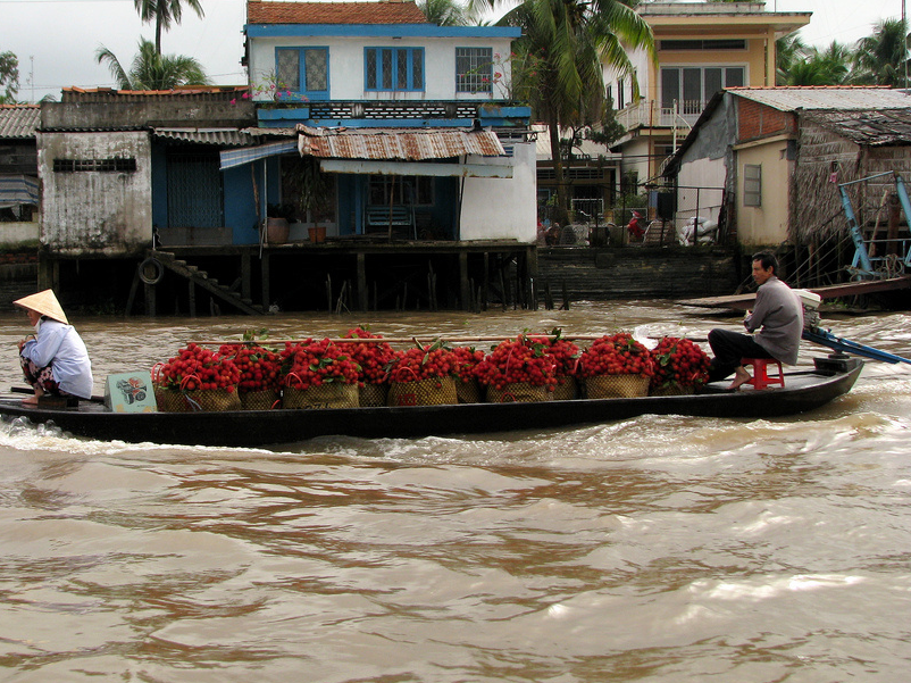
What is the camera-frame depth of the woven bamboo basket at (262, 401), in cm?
738.7
